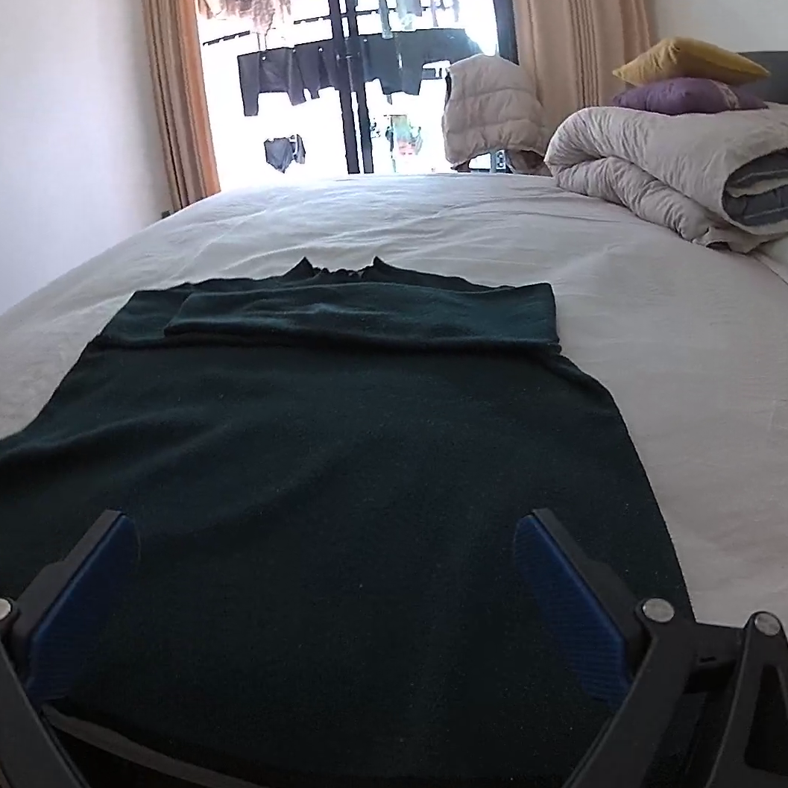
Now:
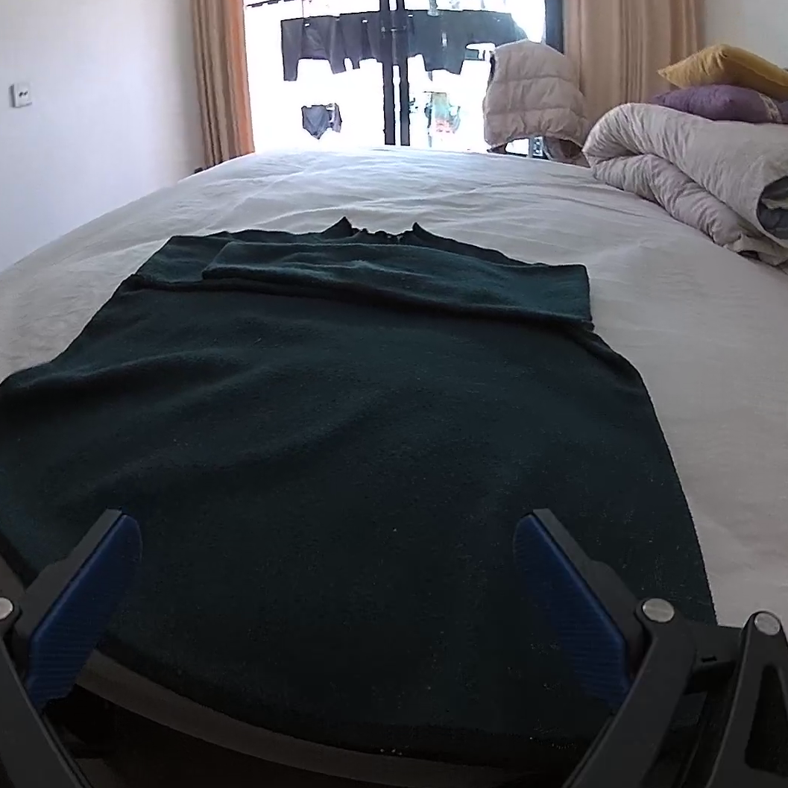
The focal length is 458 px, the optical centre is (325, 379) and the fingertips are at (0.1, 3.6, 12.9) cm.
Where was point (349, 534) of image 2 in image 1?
[318, 593]
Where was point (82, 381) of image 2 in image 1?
[52, 450]
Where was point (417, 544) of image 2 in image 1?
[386, 599]
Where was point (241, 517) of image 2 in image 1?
[212, 584]
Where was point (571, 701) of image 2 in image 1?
[549, 742]
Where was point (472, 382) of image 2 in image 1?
[437, 424]
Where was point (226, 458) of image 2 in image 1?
[195, 525]
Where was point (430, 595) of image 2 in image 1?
[400, 650]
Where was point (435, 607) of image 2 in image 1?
[405, 662]
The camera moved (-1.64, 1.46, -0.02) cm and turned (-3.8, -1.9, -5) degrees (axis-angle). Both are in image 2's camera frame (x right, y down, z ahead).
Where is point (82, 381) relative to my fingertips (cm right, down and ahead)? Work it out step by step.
Same point in image 1: (52, 450)
Lens distortion: too large to triangulate
Depth ≈ 30.2 cm
Right of the camera ≈ -17.8 cm
Down from the camera ≈ 0.1 cm
From the fingertips = (right, down, depth) − fingertips = (-17.8, 0.1, 30.2) − (0.1, 3.6, 12.9) = (-17.9, -3.5, 17.3) cm
If I closed now, would that point be between the fingertips? no
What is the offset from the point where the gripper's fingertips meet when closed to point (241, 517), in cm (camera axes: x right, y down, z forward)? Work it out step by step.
Same point in image 1: (212, 584)
Lens distortion: too large to triangulate
Depth ≈ 21.3 cm
Right of the camera ≈ -4.1 cm
Down from the camera ≈ 6.7 cm
From the fingertips = (right, down, depth) − fingertips = (-4.1, 6.7, 21.3) − (0.1, 3.6, 12.9) = (-4.2, 3.1, 8.4) cm
If I closed now, would that point be between the fingertips? no
